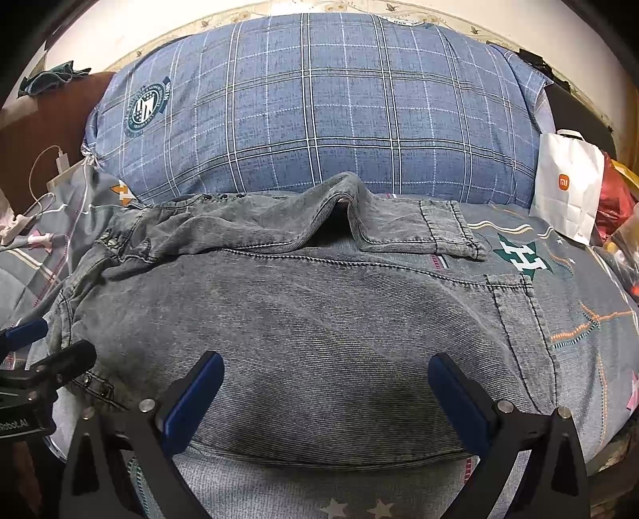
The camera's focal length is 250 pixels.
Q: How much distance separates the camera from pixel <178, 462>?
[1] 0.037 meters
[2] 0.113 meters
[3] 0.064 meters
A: 2
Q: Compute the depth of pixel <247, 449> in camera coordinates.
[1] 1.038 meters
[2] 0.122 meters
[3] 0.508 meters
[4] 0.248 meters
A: 2
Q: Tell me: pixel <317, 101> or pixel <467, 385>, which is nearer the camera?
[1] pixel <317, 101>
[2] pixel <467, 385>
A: 2
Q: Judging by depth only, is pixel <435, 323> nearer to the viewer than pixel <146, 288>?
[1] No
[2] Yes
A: 2
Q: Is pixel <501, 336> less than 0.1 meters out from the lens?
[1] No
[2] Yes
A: 1
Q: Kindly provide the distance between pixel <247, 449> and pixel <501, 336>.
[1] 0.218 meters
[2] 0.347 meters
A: 1
